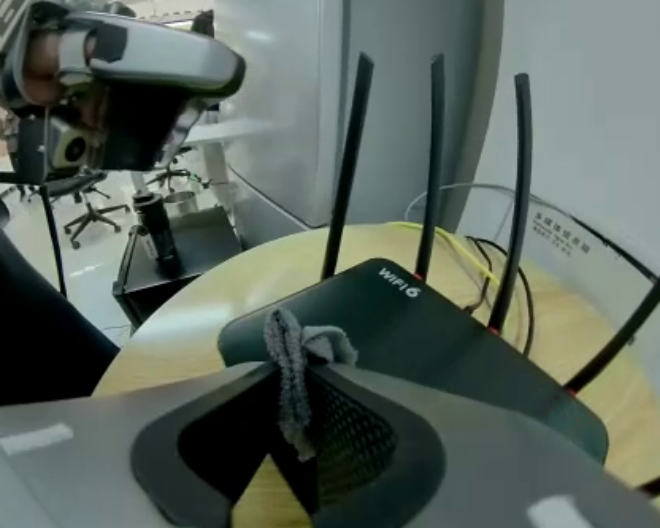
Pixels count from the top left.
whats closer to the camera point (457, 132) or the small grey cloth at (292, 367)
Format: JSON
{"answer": "small grey cloth at (292, 367)"}
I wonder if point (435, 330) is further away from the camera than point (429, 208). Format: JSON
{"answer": false}
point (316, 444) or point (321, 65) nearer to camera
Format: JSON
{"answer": "point (316, 444)"}
